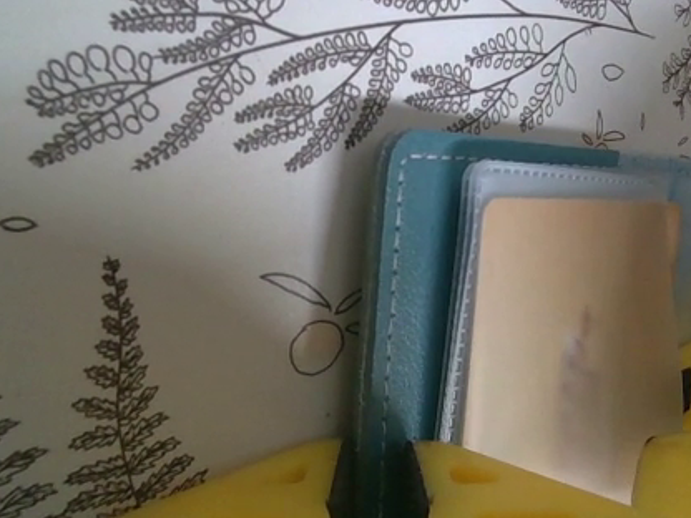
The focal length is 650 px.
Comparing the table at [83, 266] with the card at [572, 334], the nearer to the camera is the table.
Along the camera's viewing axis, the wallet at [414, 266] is 3.5 inches out.
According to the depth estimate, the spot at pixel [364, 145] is 3.5 inches from the camera.
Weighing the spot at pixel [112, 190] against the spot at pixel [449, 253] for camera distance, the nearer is the spot at pixel [112, 190].
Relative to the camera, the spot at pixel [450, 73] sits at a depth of 3.7 inches.
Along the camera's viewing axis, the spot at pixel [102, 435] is 3.0 inches out.
